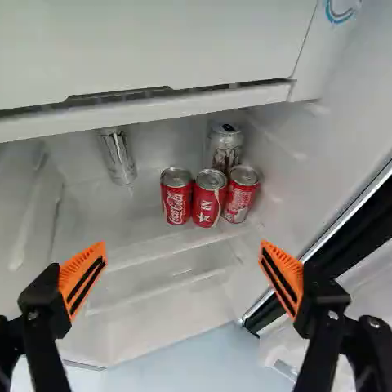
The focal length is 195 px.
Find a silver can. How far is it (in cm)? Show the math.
Location: (226, 149)
Endpoints: (210, 147), (241, 151)
Span in pixels = √((241 − 210)² + (151 − 147)²) = 31 px
Physical span ≈ 5.4 cm
Distance = focal length × physical span ÷ span in pixels = 195 × 5.4 ÷ 31 = 34.0 cm
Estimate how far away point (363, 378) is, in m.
0.088
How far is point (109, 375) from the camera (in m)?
0.514
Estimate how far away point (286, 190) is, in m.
0.297
